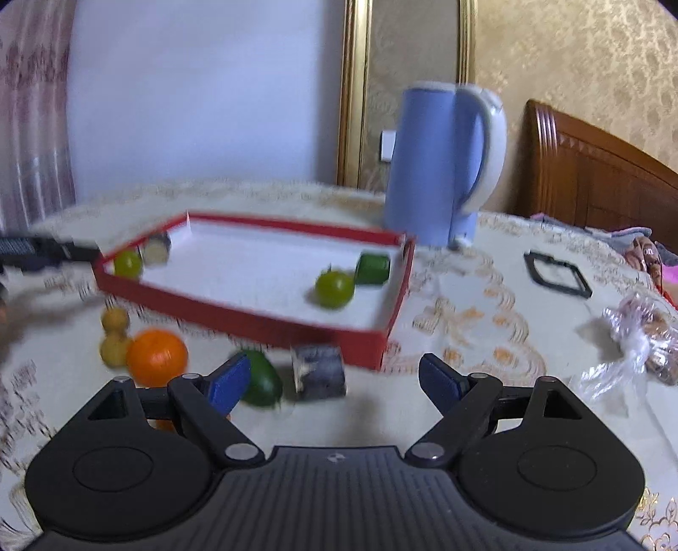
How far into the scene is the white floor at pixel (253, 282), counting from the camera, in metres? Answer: about 0.320 metres
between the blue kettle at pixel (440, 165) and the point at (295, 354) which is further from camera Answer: the blue kettle at pixel (440, 165)
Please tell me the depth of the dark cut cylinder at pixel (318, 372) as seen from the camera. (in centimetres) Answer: about 17.9 centimetres
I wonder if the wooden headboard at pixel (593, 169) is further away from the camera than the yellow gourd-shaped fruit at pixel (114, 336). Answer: yep
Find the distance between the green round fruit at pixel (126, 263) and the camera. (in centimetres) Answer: about 29.2 centimetres
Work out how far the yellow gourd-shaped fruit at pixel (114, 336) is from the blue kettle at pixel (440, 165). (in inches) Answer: about 16.2 inches
